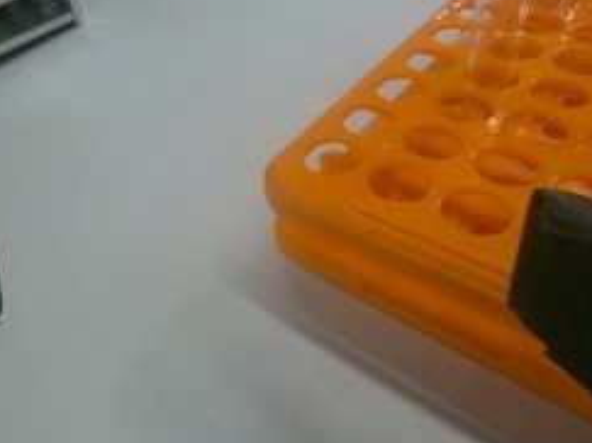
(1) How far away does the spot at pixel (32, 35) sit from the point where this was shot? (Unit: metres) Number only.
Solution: 0.337
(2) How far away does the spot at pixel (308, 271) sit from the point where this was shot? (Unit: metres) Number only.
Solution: 0.200
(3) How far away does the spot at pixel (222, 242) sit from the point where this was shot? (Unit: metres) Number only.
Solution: 0.211
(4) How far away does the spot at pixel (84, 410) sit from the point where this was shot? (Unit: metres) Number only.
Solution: 0.161
